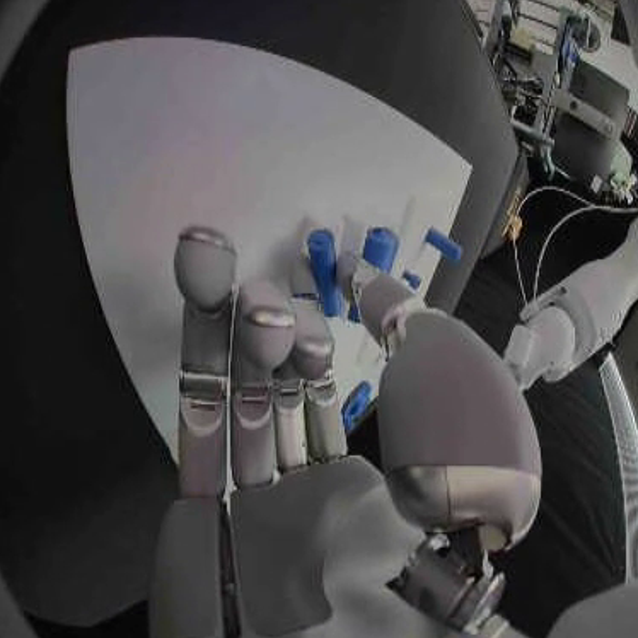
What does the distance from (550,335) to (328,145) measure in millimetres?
373

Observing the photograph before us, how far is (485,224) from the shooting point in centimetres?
46.2

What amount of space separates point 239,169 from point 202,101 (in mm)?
31

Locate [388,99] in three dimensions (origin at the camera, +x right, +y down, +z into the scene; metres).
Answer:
(0.044, -0.121, 0.125)

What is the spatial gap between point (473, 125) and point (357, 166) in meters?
0.21

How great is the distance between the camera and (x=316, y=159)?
12.0 centimetres

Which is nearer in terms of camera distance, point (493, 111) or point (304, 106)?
point (304, 106)

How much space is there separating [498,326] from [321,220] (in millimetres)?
2102

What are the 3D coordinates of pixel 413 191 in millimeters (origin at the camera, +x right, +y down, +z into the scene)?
(87, -97, 191)

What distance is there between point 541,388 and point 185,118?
2.12m

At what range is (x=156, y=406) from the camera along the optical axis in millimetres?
125

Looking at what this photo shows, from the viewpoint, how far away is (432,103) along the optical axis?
0.15 m

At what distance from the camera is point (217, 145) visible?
8.6 centimetres

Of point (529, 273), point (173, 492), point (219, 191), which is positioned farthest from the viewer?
point (529, 273)

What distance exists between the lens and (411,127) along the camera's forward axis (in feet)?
0.49

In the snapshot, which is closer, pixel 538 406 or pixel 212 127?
pixel 212 127

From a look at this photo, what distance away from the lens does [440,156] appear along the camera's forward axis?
193 mm

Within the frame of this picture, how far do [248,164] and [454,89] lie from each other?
21.0 cm

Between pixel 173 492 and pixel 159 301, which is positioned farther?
pixel 173 492

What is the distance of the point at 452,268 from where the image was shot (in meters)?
0.42

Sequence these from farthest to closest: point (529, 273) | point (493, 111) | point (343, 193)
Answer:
1. point (529, 273)
2. point (493, 111)
3. point (343, 193)

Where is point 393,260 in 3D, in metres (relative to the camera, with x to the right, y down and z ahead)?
(0.054, -0.035, 0.159)

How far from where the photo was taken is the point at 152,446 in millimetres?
136
